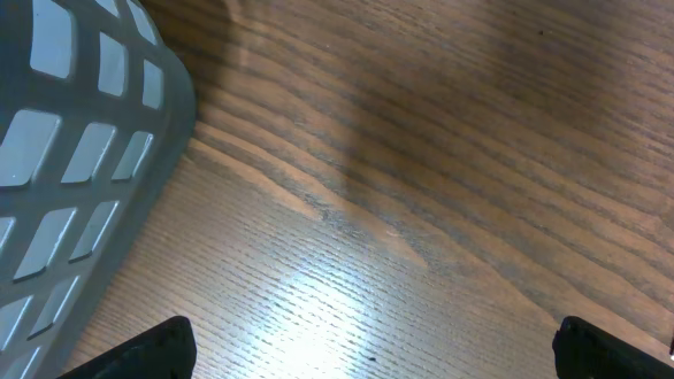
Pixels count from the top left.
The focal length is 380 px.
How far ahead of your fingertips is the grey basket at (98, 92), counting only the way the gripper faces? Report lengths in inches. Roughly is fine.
2 in.
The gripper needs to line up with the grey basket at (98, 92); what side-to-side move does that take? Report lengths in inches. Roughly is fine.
3 in to the left.
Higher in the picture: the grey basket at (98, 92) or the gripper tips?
The grey basket at (98, 92).
